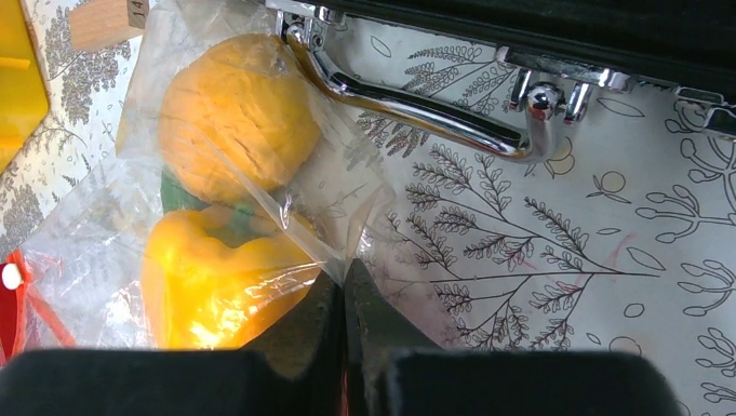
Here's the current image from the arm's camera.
range to the point at (726,364) ... 139 millimetres.
the point at (578,53) observed depth ... 116 millimetres.
distance camera to the point at (85,8) ... 291 millimetres.
